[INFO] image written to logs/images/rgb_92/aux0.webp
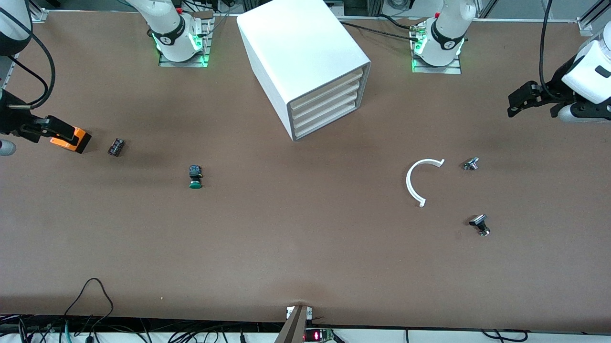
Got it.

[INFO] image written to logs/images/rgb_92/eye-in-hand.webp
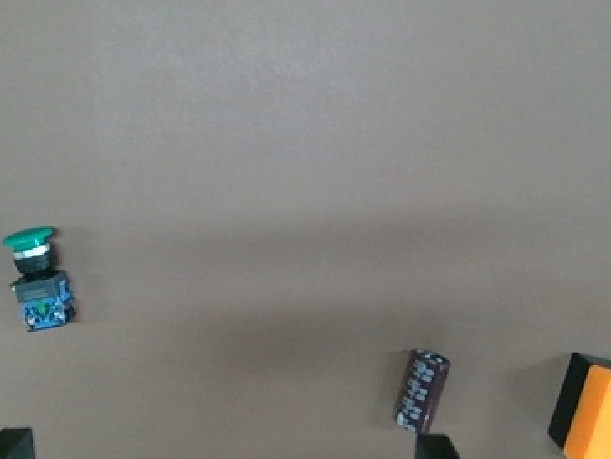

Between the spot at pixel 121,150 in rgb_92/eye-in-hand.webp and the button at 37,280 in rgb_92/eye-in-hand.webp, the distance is 121mm.
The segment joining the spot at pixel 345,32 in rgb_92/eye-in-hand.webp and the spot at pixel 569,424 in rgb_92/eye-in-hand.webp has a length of 361mm.
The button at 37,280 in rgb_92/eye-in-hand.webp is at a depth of 494mm.
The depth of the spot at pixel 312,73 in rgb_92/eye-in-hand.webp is 507mm.
